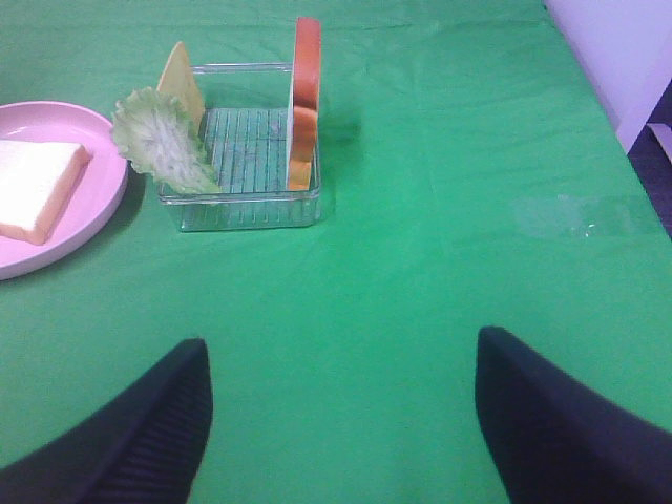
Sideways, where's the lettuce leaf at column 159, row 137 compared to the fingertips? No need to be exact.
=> 6 inches to the left
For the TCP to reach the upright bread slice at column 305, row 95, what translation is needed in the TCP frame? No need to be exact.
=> 1 inch to the left, 1 inch up, 12 inches forward
